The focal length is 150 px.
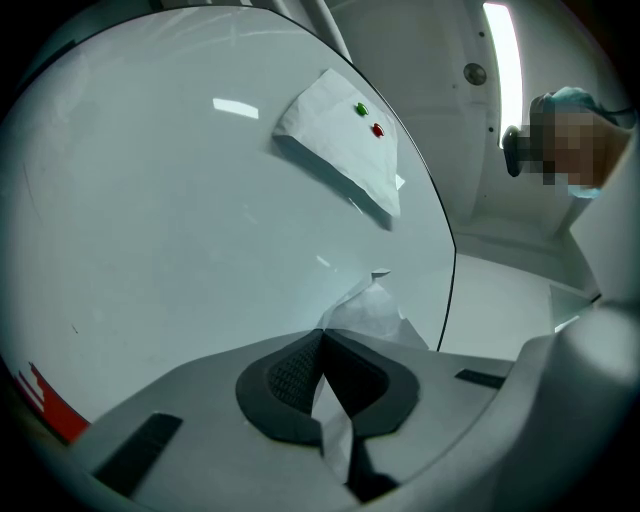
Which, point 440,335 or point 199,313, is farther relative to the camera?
point 440,335

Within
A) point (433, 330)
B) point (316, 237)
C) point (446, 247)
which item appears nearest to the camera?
point (316, 237)

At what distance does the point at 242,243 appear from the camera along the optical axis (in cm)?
10.6

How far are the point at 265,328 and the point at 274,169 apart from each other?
0.138 meters

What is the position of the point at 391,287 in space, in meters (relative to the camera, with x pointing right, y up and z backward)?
(0.104, -0.047, -0.209)

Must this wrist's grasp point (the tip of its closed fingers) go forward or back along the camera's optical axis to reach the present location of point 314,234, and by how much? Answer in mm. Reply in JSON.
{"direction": "forward", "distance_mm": 32}

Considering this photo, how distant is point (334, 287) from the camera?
150mm

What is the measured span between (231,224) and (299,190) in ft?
0.229

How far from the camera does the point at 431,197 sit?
1.266ft

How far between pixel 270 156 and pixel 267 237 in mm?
78

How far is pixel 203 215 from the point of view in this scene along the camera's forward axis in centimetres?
9.1

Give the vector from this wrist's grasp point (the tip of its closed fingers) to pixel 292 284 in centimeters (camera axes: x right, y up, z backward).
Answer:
(-3.2, 2.9, -1.6)

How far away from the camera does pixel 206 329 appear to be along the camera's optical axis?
8.6cm

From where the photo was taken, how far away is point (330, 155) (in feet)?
0.490

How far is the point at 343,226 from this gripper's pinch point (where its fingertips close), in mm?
103

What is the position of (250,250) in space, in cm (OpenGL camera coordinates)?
(-5.4, 0.4, -10.9)

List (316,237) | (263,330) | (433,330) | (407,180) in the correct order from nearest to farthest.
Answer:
(263,330) < (316,237) < (407,180) < (433,330)

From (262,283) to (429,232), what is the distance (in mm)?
395

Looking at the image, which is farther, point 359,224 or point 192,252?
point 359,224

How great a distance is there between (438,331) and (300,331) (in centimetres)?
46.4

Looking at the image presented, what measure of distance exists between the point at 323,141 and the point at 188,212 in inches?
5.95

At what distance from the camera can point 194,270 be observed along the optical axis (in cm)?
8.6

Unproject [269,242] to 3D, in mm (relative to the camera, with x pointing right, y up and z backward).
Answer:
(-42, 11, -118)

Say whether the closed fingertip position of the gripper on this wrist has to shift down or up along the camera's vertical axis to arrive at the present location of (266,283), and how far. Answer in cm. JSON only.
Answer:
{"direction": "up", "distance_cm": 3.2}

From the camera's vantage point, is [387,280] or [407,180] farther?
[407,180]

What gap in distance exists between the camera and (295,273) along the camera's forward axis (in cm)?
12.8

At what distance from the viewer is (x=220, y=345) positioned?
0.293 feet
